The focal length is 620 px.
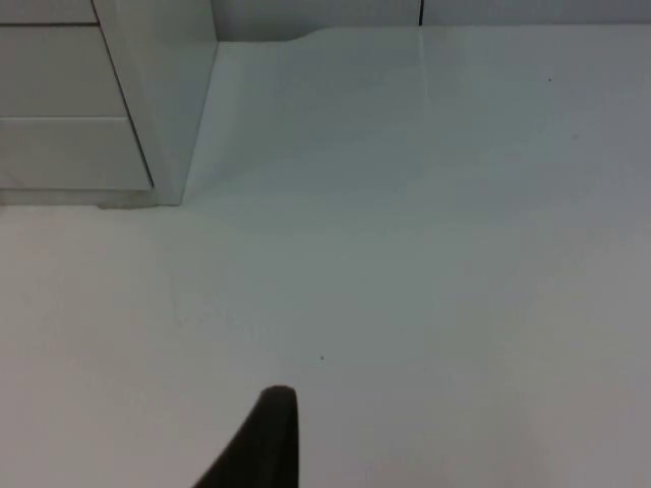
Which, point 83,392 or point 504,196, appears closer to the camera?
point 83,392

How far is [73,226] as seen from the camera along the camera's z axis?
53.7 centimetres

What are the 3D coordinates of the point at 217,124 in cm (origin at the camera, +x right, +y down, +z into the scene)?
(-10.7, -13.8, 62.3)

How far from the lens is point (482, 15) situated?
725 mm

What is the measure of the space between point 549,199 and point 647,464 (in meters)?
0.24

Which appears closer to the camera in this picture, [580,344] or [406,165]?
[580,344]

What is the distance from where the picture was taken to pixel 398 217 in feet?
1.75

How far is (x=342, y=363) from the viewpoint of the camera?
0.44 metres

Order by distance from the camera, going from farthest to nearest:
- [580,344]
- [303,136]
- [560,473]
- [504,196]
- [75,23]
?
1. [303,136]
2. [504,196]
3. [580,344]
4. [75,23]
5. [560,473]

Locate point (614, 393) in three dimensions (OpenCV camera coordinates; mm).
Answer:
(196, 89, 423)

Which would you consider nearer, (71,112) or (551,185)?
(71,112)

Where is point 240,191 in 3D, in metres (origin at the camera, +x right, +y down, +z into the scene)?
(-0.076, -0.064, 0.560)

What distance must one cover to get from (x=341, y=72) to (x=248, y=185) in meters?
0.20

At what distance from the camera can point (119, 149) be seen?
1.640 feet

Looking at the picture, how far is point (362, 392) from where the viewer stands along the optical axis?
16.83 inches

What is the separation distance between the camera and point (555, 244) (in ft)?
1.67

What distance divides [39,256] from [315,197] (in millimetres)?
236

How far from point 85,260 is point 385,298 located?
0.25m

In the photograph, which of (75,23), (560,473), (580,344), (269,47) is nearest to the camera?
(560,473)

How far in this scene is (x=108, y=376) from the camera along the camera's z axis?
1.447 ft

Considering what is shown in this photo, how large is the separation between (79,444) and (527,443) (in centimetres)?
29.1

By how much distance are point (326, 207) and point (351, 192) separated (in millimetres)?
29

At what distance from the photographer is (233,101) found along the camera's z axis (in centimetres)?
64.7
